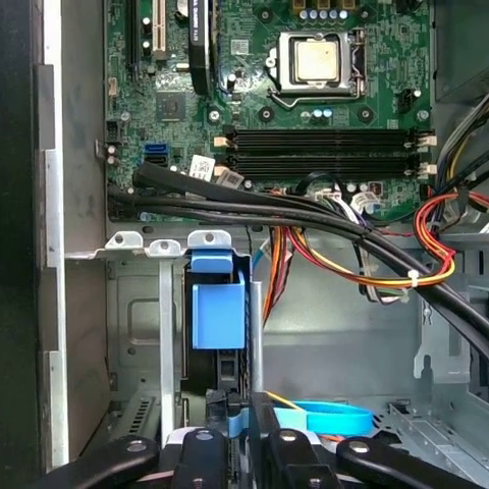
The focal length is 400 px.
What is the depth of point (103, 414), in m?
0.286
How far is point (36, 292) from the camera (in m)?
0.146
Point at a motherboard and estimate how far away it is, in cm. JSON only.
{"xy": [253, 96], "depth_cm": 30.2}
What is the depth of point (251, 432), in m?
0.139
